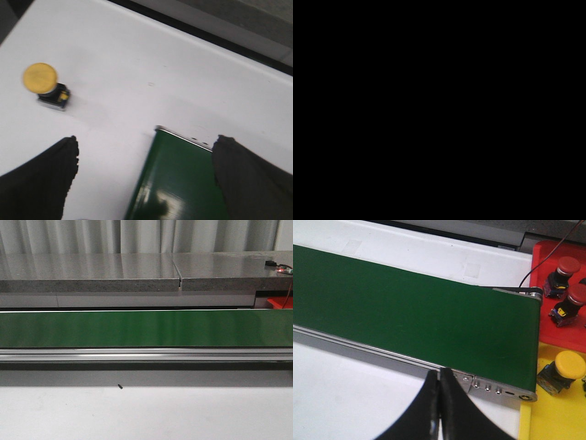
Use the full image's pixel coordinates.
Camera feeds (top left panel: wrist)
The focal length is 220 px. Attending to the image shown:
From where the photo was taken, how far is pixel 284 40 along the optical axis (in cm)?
32.0

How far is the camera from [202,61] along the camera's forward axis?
0.371m

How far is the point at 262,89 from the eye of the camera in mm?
365

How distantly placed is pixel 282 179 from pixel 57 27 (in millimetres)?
375

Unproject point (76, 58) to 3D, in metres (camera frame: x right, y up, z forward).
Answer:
(-0.110, 0.065, 0.349)

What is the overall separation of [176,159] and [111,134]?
10.7cm

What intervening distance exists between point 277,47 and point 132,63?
22.6cm

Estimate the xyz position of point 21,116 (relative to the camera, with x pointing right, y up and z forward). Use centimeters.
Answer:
(-17.0, -2.2, 30.9)

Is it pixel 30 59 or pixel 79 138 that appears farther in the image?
pixel 30 59

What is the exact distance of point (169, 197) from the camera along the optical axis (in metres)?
0.229

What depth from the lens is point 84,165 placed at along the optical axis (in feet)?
0.965

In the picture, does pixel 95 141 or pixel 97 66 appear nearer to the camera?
pixel 95 141

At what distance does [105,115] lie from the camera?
0.320 metres

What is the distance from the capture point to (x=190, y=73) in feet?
1.182

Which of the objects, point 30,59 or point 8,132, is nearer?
point 8,132

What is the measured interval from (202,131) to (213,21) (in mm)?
172

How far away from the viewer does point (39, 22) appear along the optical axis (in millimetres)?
366

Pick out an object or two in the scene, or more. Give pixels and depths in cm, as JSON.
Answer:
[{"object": "yellow button", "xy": [44, 84], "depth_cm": 25.1}, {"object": "white counter", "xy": [137, 68], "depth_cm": 35.3}]
